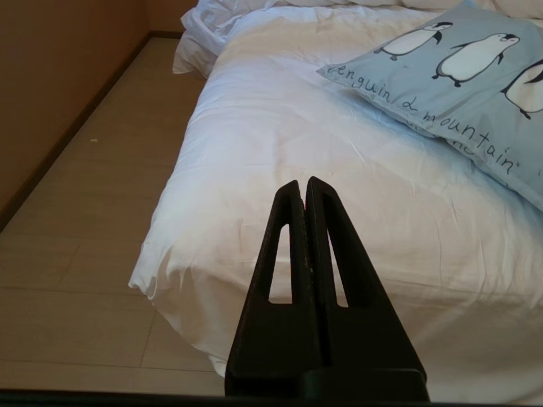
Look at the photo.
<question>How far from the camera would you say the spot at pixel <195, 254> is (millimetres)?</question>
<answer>455 mm.</answer>
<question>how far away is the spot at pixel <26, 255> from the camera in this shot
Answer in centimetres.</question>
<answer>114.4 cm.</answer>
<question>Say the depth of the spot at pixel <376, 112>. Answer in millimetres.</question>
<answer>684 mm.</answer>
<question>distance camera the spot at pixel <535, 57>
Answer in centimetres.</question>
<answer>50.1 cm.</answer>
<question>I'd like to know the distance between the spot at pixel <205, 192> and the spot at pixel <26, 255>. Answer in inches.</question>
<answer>37.3 in.</answer>
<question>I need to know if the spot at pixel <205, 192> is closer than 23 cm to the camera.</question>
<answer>No.</answer>
